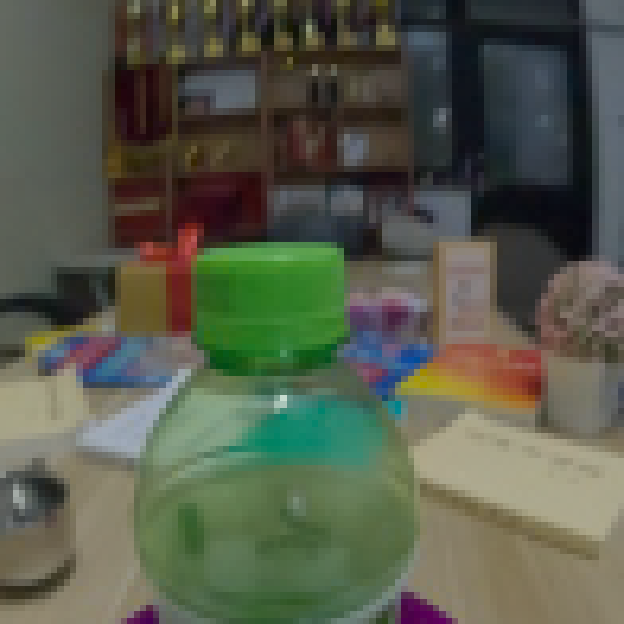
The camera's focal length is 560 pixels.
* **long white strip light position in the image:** not in this picture
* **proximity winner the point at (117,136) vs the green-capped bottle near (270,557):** green-capped bottle near (270,557)
